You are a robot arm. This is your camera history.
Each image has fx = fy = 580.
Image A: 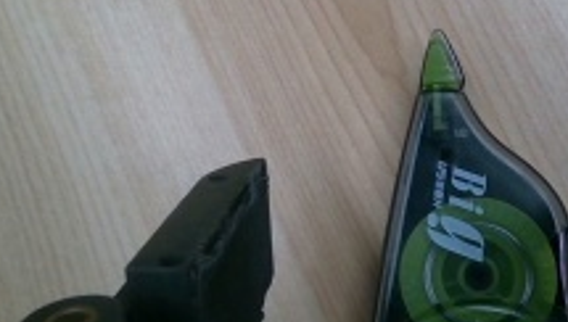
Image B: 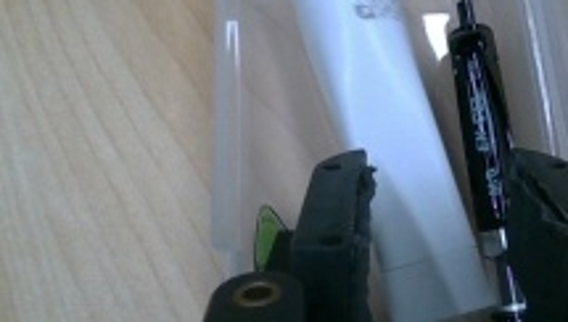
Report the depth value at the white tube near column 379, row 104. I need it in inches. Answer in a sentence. Seen from the camera, the white tube near column 379, row 104 lies at a depth of 4.5in.
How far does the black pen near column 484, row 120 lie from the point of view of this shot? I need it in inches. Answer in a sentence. The camera sees the black pen near column 484, row 120 at a depth of 4.4in.
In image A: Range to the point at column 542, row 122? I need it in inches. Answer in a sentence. Seen from the camera, the point at column 542, row 122 lies at a depth of 4.8in.
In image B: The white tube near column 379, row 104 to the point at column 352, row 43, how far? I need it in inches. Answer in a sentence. Going straight from the white tube near column 379, row 104 to the point at column 352, row 43 covers 0.6in.
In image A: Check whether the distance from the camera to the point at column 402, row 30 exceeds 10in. No.
